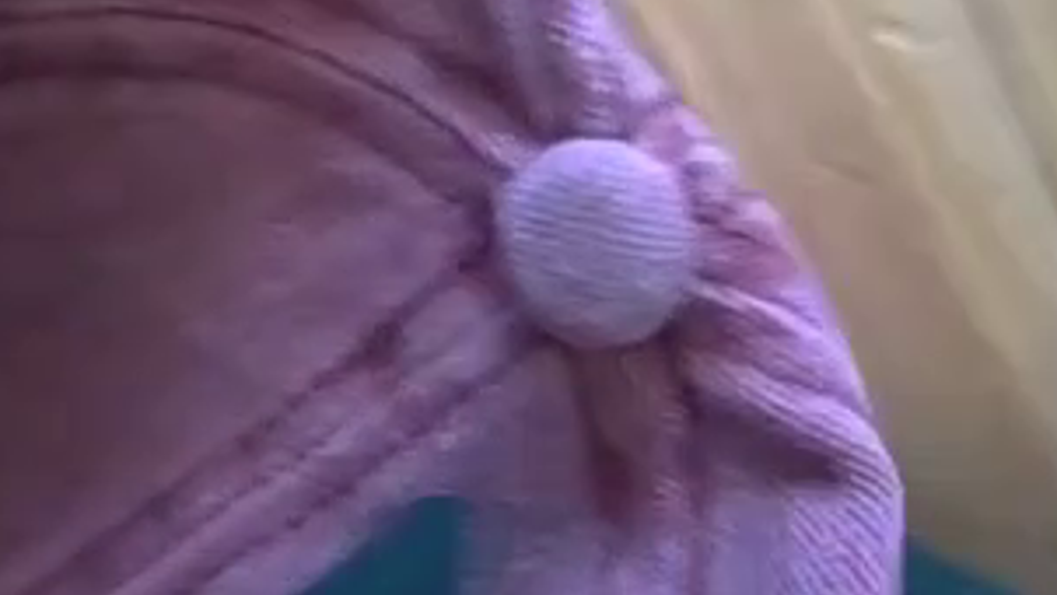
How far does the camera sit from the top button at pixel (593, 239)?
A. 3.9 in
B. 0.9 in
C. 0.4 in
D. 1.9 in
A.
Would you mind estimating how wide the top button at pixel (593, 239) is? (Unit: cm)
1.8 cm.
